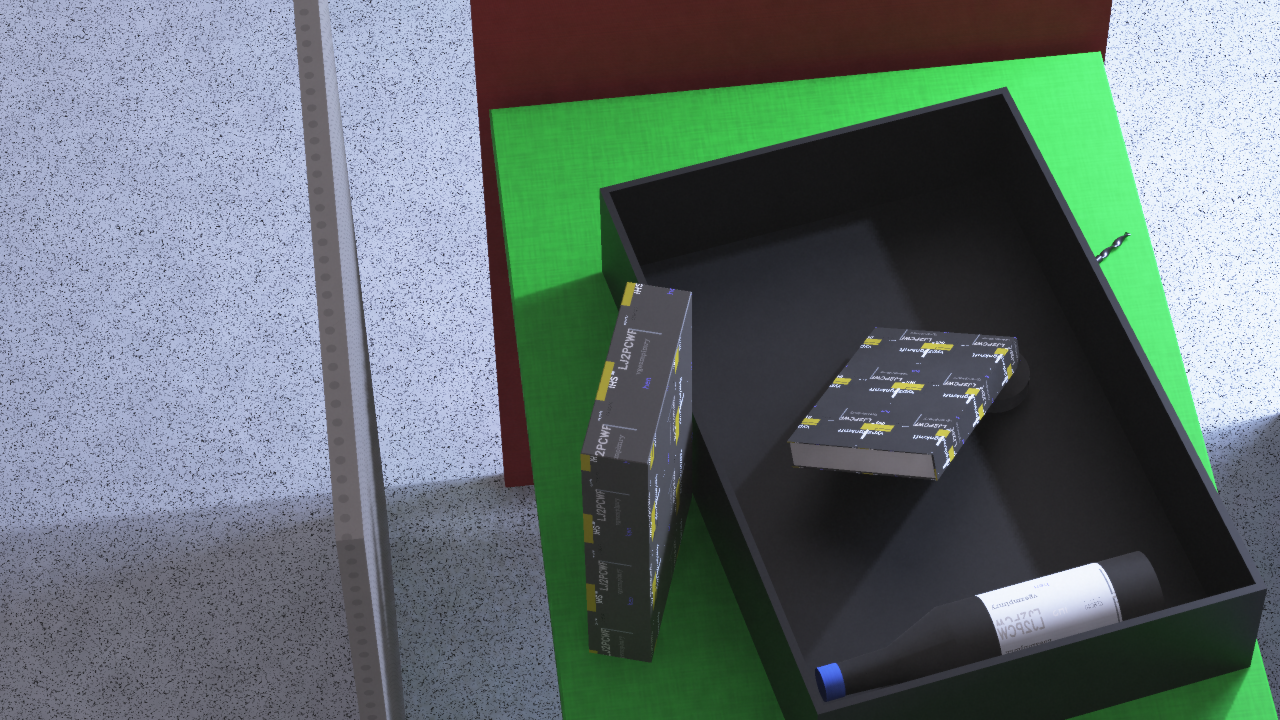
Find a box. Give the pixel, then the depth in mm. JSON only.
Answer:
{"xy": [638, 471], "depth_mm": 2925}

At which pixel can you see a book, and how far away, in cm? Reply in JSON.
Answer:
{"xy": [905, 403], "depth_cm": 320.3}

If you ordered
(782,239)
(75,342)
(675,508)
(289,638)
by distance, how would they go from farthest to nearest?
(75,342), (289,638), (782,239), (675,508)

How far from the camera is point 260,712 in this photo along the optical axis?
12.747ft

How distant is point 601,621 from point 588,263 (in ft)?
1.463

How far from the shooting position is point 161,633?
3.950 meters

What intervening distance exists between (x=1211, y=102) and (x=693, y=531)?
1426 mm

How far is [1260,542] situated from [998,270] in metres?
0.750

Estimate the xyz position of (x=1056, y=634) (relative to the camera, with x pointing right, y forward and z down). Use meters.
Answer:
(0.354, 3.078, 0.233)

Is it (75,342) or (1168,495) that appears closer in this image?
(1168,495)

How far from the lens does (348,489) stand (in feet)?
8.507

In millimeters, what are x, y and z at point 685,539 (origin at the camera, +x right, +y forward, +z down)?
(41, 3224, 160)

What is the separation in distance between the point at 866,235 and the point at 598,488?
585 mm

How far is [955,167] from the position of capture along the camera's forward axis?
3.451 metres

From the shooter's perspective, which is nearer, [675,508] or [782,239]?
[675,508]

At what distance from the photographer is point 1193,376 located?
4.150 m

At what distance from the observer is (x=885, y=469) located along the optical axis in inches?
124.12

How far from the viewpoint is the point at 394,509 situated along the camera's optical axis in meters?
4.049

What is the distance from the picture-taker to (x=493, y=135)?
3.525 meters
